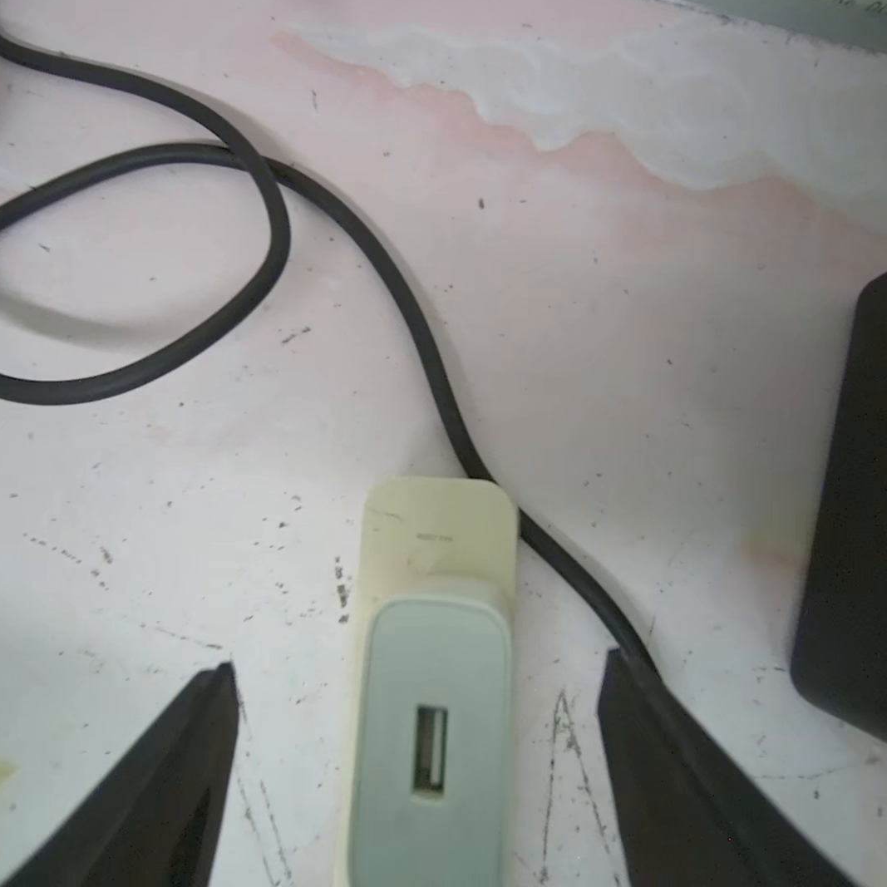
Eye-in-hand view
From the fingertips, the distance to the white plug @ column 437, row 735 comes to 0.3in.
